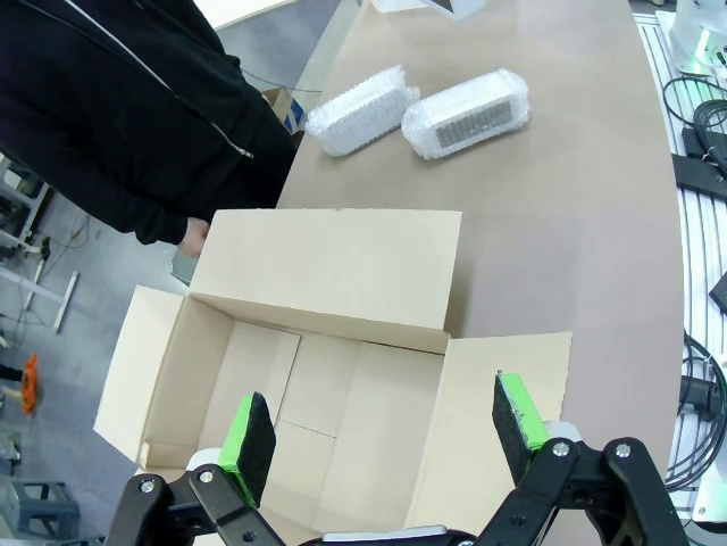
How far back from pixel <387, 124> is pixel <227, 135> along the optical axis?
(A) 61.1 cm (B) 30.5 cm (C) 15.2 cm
C

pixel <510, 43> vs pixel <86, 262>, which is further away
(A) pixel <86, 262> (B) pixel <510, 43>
A

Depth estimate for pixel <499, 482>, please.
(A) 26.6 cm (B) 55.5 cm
A

